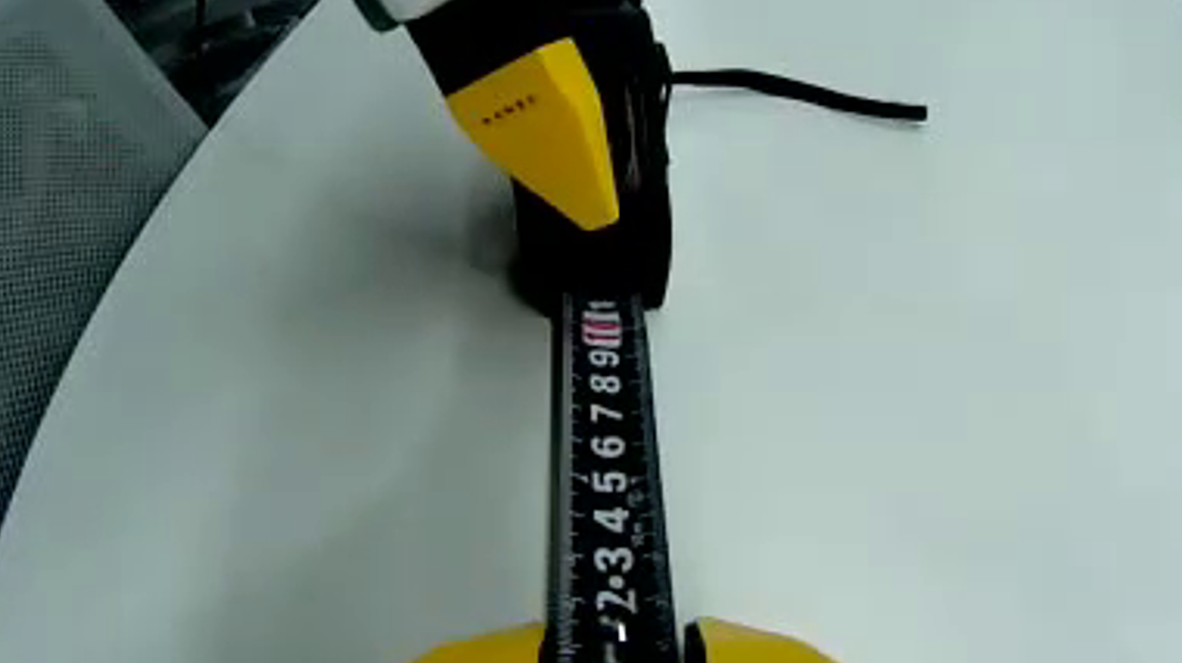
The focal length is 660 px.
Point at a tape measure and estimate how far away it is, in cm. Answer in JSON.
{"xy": [614, 636], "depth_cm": 11.3}
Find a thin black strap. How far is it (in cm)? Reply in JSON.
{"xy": [760, 82], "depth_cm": 29.8}
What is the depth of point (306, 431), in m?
0.172
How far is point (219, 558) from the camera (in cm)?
14.2
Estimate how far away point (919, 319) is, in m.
0.192
